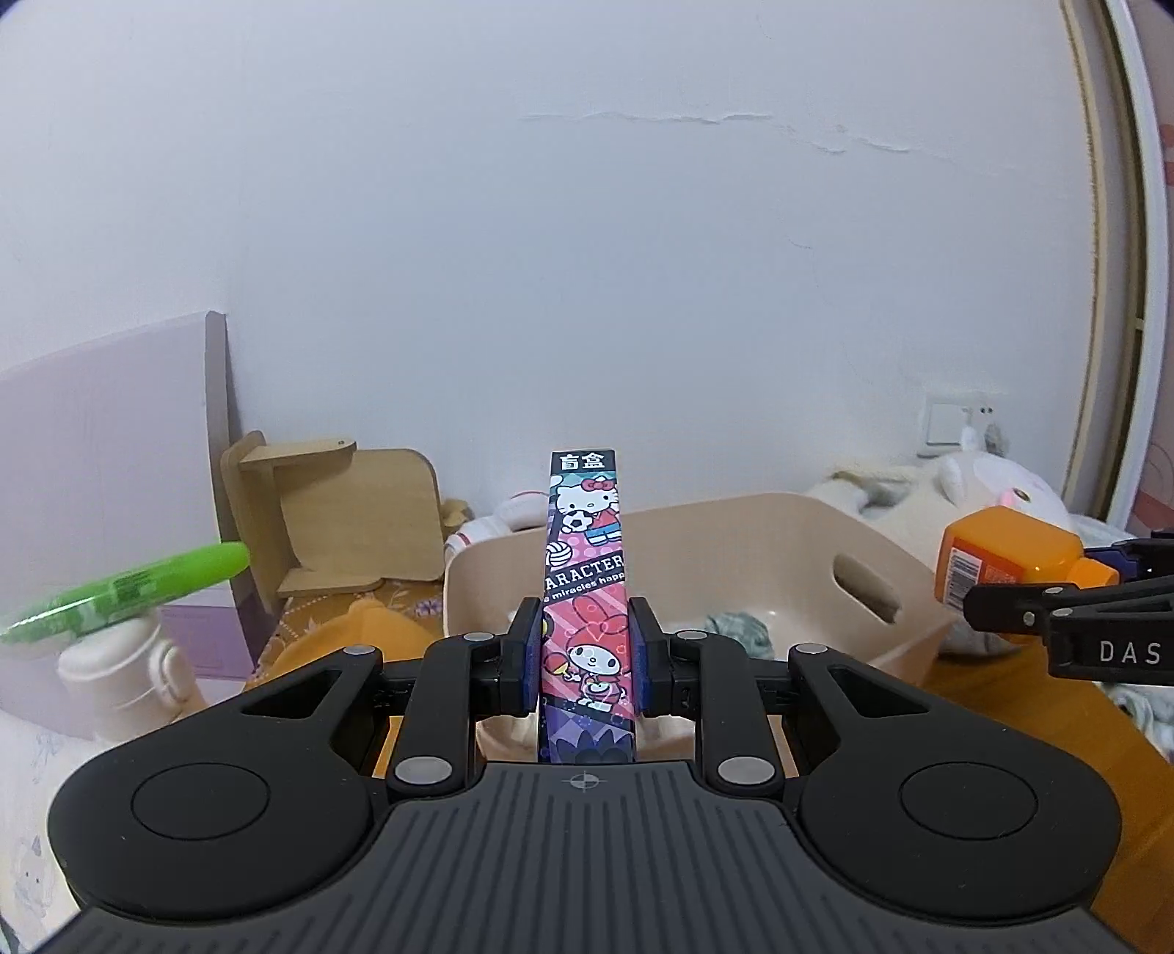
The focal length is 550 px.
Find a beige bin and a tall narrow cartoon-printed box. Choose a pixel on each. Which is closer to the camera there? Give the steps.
Beige bin: at (771, 542), depth: about 43.6 cm
Tall narrow cartoon-printed box: at (587, 528), depth: about 16.2 cm
Comparison: 16.2 < 43.6
Closer to the camera: tall narrow cartoon-printed box
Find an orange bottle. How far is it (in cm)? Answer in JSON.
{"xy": [1004, 547], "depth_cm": 17.2}
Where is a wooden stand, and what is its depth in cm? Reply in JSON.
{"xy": [344, 505], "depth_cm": 49.1}
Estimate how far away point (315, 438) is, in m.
0.518
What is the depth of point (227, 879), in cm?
3.5
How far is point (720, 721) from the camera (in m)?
0.072
